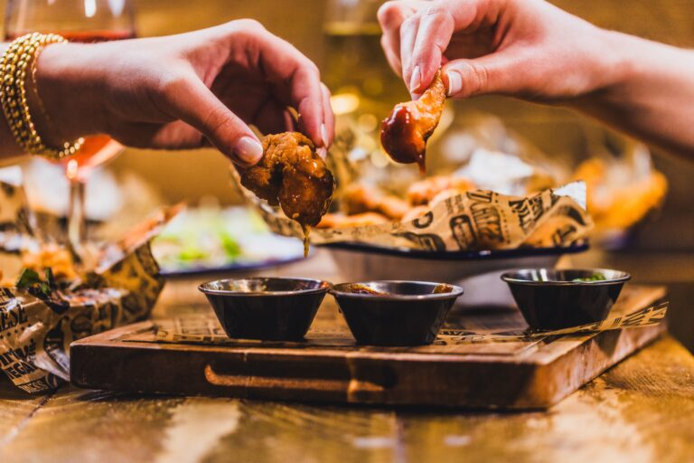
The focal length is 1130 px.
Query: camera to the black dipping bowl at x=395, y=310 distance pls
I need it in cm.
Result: about 57.9 centimetres
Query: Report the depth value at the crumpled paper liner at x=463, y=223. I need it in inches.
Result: about 27.5 inches
